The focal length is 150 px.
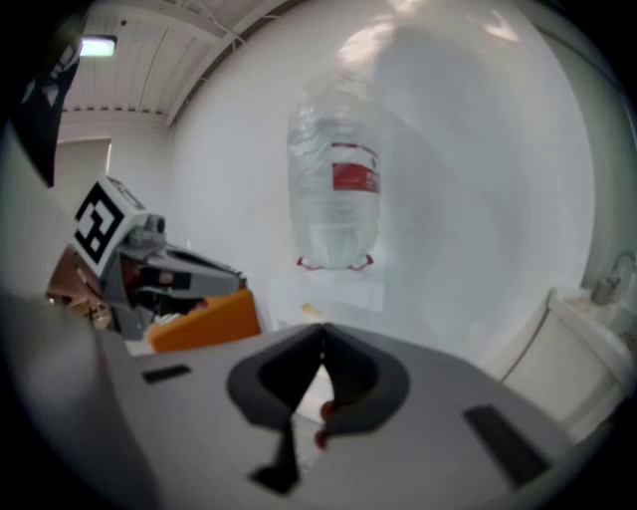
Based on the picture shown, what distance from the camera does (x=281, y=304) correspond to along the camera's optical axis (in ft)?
1.216

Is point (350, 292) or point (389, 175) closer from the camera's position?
point (350, 292)

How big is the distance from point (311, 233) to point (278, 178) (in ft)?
1.583

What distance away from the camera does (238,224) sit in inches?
35.08

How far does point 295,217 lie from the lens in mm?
377

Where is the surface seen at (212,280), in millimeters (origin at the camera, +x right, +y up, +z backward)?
(-109, -30, -128)

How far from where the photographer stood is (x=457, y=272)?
1.340 ft

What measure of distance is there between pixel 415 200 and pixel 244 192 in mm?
879

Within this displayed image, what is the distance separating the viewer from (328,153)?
28.2 centimetres

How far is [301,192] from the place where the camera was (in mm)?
335

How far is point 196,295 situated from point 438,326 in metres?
0.724

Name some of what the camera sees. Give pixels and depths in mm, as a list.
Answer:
- bottle (336, 188): 297 mm

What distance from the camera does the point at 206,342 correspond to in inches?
26.04

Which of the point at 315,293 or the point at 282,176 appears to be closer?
the point at 315,293

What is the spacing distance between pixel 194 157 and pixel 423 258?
6.605ft

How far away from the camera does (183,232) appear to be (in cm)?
154.3

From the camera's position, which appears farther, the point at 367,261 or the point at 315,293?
the point at 367,261

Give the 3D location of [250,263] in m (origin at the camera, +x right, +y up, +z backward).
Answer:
(-0.464, -0.085, -0.905)
